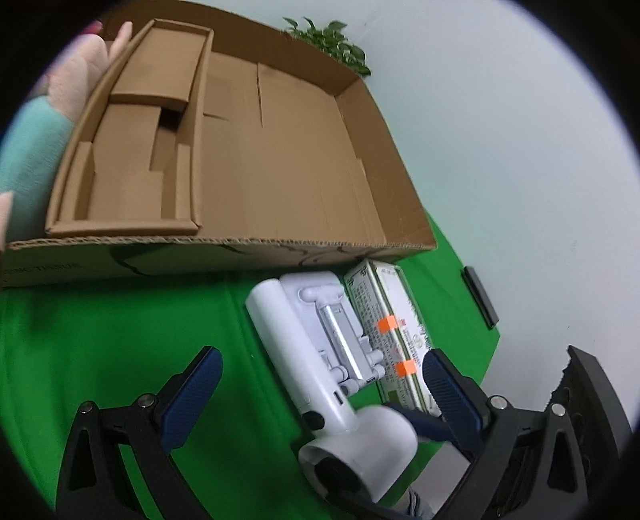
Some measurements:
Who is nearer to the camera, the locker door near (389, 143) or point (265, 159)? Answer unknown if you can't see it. unknown
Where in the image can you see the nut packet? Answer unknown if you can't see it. unknown
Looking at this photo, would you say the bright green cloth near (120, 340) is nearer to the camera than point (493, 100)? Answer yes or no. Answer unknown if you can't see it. yes
